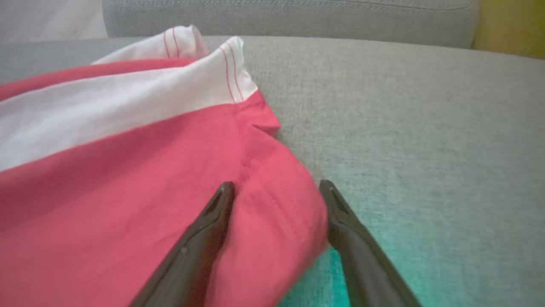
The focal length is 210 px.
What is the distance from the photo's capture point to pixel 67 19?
0.831 meters

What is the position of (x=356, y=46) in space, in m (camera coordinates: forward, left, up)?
(0.153, -0.061, 0.091)

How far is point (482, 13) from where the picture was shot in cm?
26.5

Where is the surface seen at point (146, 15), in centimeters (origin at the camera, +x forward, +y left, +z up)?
(29.1, 18.1, 22.2)

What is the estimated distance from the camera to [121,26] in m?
0.303

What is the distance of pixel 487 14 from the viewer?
265 mm

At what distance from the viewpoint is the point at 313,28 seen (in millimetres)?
278

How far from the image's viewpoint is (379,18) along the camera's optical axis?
263 millimetres

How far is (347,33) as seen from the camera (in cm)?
27.8

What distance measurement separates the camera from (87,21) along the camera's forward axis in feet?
2.666

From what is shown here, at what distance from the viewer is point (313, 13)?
0.265 metres

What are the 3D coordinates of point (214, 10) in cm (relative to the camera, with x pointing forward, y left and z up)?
(27.8, 7.9, 21.5)
